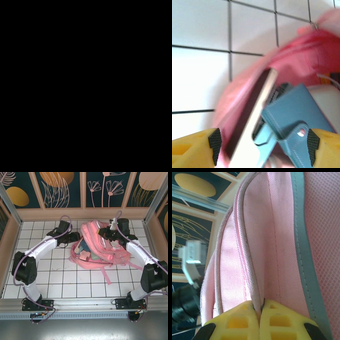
- How far off are the gripper fingertips from the blue case near (x=290, y=108) in centimetres?
- 10.2cm
- The pale-edged book near (x=252, y=115) sits on which side of the fingers, left or right?
- left
- From the fingertips, how far forward (along the gripper axis) is the pale-edged book near (x=252, y=115) in centimetres?
- 7.9cm
